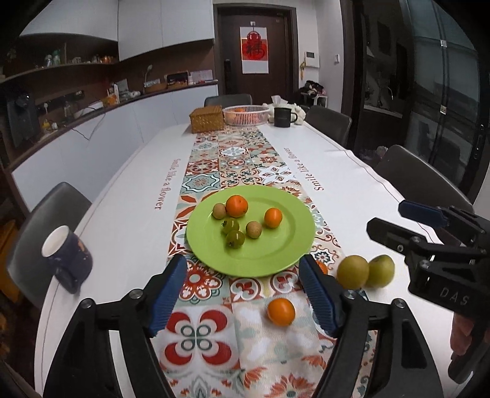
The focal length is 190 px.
Question: narrower than 0.3 meters, the green plate? (yes/no)
Answer: Yes.

Question: Could you estimate how far the green plate is from the camera? In metres, please.
Answer: About 0.279 meters.

